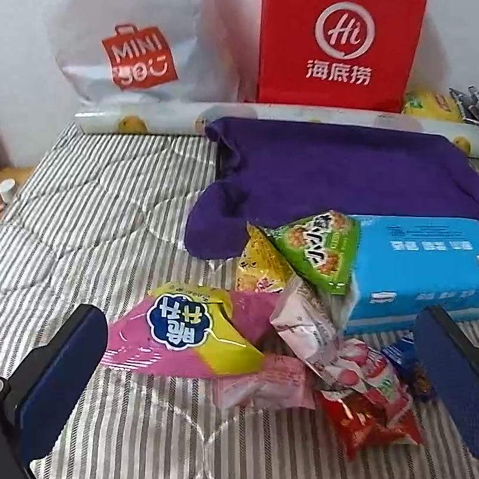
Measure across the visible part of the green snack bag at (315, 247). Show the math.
True size ~ 6.5 cm
Endpoints: (270, 237), (354, 257)
Size in the image = sqrt((354 - 270)**2 + (257 - 237)**2) = 86 px
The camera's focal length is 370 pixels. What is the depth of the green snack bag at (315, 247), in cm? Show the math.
Depth = focal length * true size / size in the image = 370 * 6.5 / 86 = 28.0 cm
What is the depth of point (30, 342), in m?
0.23
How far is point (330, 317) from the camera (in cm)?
28.2
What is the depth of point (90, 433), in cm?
18.7
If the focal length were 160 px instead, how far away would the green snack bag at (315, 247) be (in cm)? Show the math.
Depth = focal length * true size / size in the image = 160 * 6.5 / 86 = 12.1 cm
